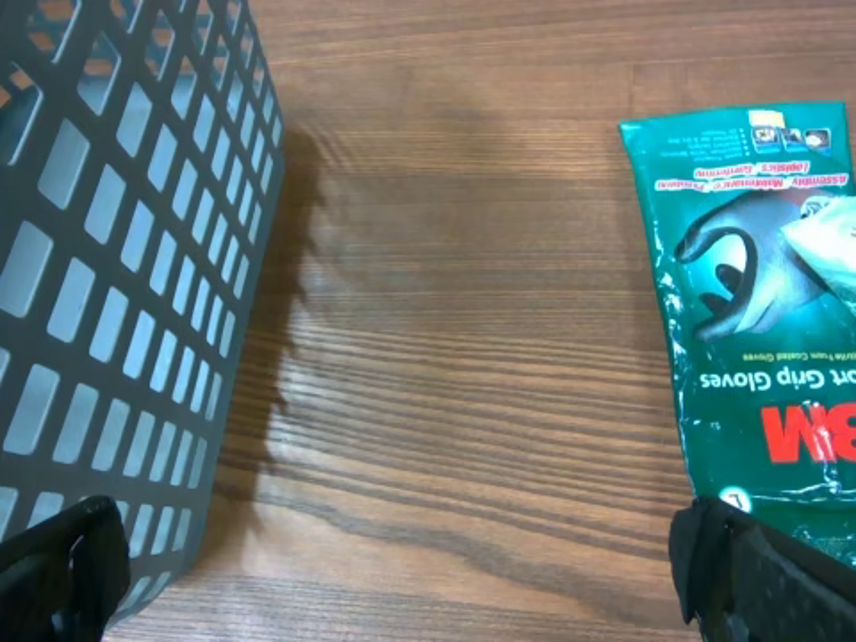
[request] If the gripper is at the image centre, which way, right or left, must it move in the image to reach the green packet at (821, 446)?
[reply] Right.
[request] Moving the grey basket at (59, 157) the least distance sideways to touch a side border, which border, left or right, would it touch?
[reply] Left.
